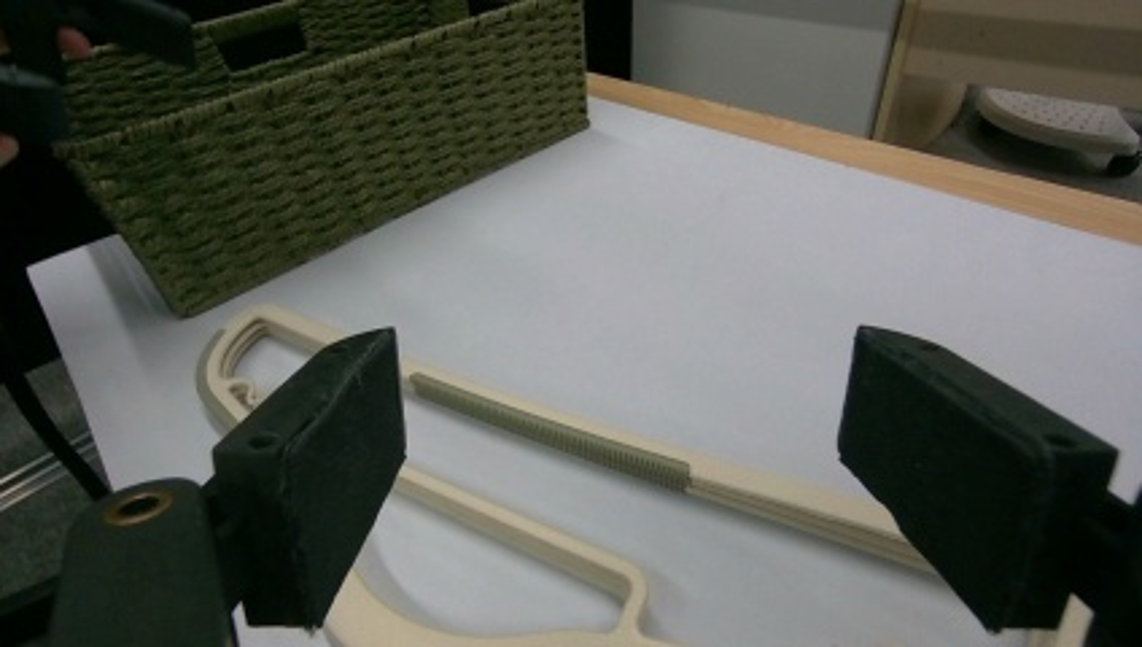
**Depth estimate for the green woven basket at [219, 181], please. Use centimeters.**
Looks like 35.6 centimeters.

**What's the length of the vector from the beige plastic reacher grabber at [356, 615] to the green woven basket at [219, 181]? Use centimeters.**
Straight line: 27.4 centimeters.

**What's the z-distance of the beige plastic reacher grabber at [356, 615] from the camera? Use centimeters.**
Estimated at 21.9 centimeters.

